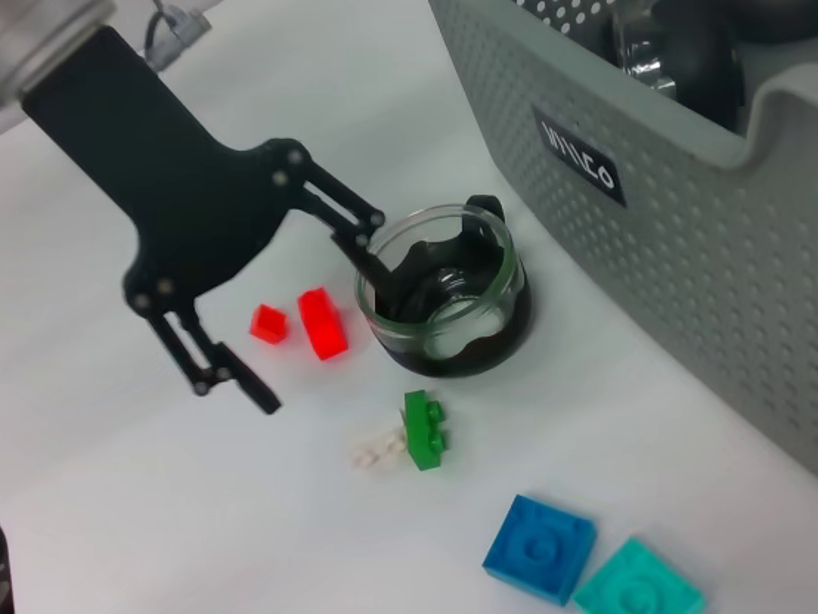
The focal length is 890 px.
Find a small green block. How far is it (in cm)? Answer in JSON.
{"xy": [424, 428], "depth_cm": 37.7}
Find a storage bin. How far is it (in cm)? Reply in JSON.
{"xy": [700, 216], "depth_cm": 26.4}
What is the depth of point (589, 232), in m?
0.369
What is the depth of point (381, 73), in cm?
60.7
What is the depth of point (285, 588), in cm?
37.4
